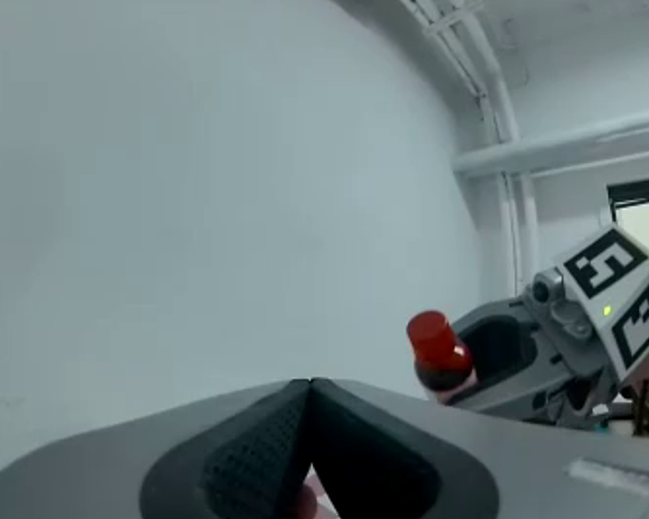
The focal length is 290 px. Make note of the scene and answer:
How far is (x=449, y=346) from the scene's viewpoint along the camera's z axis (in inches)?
7.84

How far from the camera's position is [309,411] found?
0.10 meters

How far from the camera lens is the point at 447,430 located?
0.242 feet

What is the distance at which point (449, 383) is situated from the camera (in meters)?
0.20

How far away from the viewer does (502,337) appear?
24.1 centimetres

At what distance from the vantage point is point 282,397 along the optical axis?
0.10 meters

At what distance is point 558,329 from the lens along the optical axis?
0.20m

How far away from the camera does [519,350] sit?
0.23 meters

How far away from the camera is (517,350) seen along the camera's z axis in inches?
9.09

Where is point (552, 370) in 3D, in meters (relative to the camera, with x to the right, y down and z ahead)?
(0.164, 0.082, 0.178)

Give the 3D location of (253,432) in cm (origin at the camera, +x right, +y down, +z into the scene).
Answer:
(-2.0, 5.1, 7.9)
